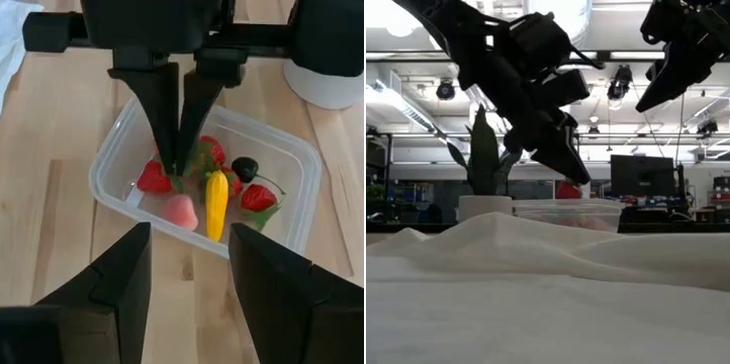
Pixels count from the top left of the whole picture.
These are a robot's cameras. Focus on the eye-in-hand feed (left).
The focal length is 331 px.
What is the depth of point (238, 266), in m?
0.098
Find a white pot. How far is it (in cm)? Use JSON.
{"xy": [341, 85], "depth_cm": 35.0}
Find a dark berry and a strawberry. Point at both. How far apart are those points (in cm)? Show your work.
Dark berry: pixel (245, 168), depth ≈ 30.5 cm
Strawberry: pixel (153, 180), depth ≈ 28.9 cm
Offset in the image plane ≈ 8.4 cm
Depth offset = 30.5 - 28.9 = 1.6 cm
Distance = √(offset in the image plane² + depth offset²) = √(8.4² + 1.6²) = 8.6 cm
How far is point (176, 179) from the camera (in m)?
0.297
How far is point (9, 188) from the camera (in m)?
0.296
